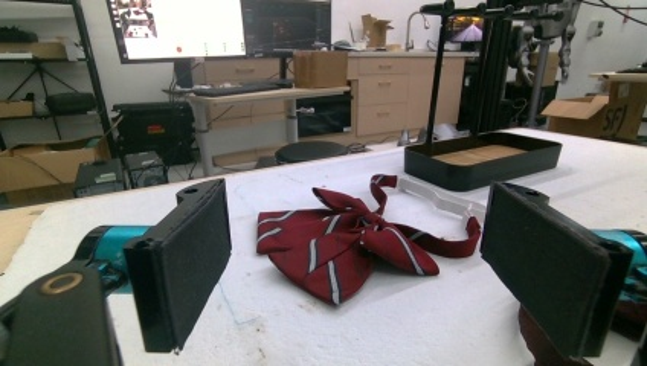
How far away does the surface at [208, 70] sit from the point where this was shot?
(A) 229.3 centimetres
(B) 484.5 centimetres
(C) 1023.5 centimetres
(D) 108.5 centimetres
(A)
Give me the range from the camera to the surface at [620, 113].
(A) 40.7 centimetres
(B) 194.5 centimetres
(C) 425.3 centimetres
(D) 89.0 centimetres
(B)
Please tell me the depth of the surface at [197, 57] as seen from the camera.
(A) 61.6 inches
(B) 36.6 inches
(A)
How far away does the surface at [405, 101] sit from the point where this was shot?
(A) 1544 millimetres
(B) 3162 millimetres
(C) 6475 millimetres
(B)
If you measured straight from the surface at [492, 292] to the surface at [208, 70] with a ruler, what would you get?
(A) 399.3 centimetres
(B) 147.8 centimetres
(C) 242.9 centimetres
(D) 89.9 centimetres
(C)
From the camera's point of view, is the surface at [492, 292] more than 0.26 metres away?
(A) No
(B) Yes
(A)
